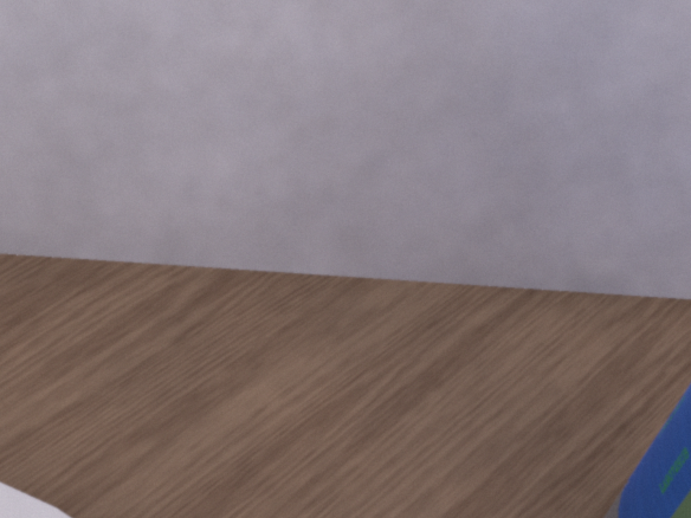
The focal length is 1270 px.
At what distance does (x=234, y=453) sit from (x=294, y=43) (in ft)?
0.548

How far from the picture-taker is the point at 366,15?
48.4cm

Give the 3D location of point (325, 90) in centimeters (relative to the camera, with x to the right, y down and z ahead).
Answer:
(-0.8, -6.8, 51.0)

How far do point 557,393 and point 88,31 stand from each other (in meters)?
0.259

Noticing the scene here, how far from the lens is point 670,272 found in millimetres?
613

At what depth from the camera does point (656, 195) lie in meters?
0.571

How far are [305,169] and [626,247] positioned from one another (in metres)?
0.163

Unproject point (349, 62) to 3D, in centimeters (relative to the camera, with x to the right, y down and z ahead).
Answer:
(0.2, -7.7, 50.0)

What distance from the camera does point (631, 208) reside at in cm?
57.6

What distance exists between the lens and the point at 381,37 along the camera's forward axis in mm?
492

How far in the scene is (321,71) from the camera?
1.649 ft

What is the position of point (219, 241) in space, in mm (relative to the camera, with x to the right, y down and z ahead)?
(-56, -8, 572)

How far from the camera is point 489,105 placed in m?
0.523

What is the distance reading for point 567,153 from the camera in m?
0.547

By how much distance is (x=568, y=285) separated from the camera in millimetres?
614
